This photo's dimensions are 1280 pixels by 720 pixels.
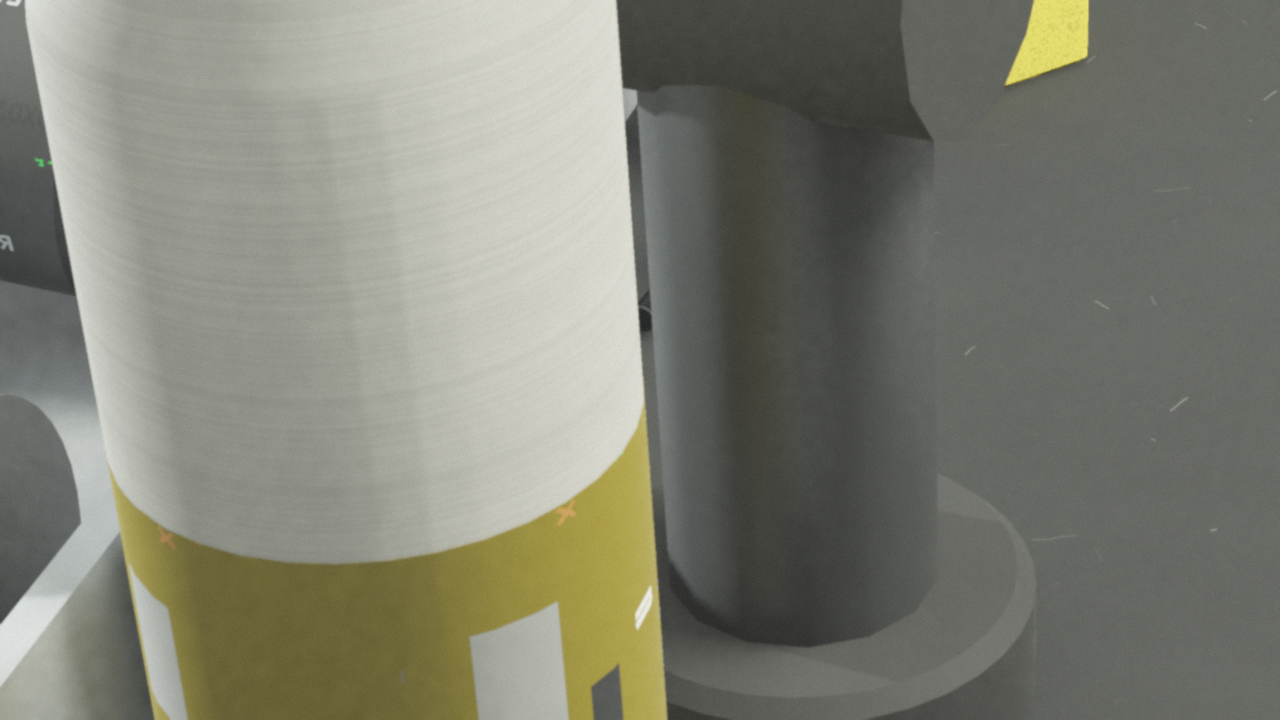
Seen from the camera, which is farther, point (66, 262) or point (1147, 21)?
point (1147, 21)

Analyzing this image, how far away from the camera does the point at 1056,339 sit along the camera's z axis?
0.79 m

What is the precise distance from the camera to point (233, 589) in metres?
0.46

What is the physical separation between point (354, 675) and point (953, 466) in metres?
0.31

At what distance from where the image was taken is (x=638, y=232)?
0.85m

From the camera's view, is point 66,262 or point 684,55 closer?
point 684,55

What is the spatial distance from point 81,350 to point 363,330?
15.61 inches

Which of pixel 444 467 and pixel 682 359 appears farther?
pixel 682 359

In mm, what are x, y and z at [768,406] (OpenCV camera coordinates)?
(26, 9, 590)

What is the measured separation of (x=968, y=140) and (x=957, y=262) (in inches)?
2.90

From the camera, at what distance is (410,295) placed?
16.70 inches

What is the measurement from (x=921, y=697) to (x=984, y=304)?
8.50 inches

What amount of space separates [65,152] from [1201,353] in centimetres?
41.4

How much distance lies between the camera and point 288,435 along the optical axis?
1.428 feet

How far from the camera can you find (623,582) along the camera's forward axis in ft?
1.57

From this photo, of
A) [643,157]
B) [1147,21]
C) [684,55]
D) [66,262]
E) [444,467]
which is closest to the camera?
[444,467]

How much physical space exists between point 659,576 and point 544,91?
23.8 cm

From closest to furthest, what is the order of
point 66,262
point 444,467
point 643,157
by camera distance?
point 444,467 < point 643,157 < point 66,262

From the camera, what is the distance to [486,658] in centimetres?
46.0

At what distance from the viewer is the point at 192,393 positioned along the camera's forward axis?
0.44 m

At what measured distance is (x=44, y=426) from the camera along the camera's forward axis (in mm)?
649

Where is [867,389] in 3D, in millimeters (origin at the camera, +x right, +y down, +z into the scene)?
(45, 6, 590)

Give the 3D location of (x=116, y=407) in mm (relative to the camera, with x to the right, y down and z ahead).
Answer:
(-80, 7, 454)
